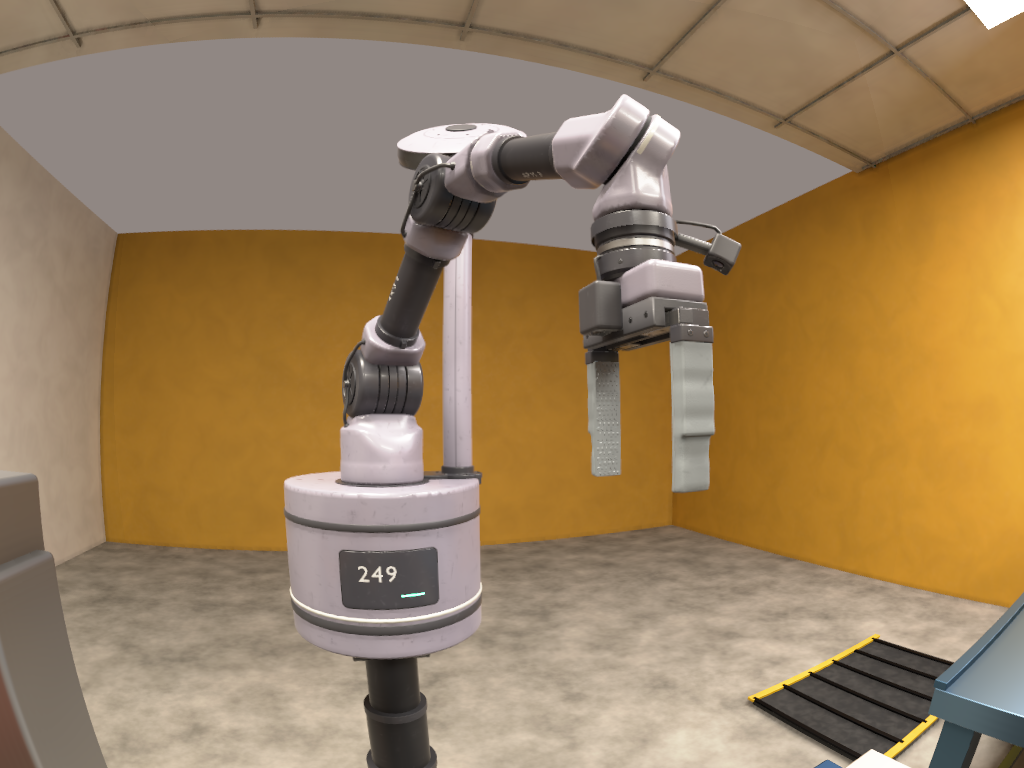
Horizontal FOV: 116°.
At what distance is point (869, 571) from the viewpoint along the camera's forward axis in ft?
10.54

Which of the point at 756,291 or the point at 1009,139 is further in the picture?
the point at 756,291

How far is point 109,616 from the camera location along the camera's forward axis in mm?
2405

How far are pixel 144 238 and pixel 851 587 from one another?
24.658 feet

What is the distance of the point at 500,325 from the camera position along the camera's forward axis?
18.231ft

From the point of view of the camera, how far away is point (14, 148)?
7.197 ft

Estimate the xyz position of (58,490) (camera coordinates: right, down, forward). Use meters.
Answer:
(-4.124, 0.968, 3.230)

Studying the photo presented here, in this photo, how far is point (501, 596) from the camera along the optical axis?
3.67m

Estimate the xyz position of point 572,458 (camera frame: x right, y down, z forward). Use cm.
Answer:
(68.9, 84.8, 569.9)

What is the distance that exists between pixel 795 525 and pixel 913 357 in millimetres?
1924

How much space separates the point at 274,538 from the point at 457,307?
476.6 cm

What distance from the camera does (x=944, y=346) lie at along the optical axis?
269.1cm

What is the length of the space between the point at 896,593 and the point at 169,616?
5177mm

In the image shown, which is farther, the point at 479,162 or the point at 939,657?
the point at 939,657

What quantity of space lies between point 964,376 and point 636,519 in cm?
410.9

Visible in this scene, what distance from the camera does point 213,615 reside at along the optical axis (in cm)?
281.9

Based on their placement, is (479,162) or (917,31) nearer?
(479,162)

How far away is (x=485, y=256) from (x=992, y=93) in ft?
16.70

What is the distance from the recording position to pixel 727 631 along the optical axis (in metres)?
2.73

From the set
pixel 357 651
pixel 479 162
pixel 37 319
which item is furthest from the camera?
pixel 37 319

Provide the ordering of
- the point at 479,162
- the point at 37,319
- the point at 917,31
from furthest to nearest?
1. the point at 37,319
2. the point at 917,31
3. the point at 479,162

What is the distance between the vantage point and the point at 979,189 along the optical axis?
7.407 ft

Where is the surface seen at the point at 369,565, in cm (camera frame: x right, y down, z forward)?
(-20.3, 25.8, 67.1)
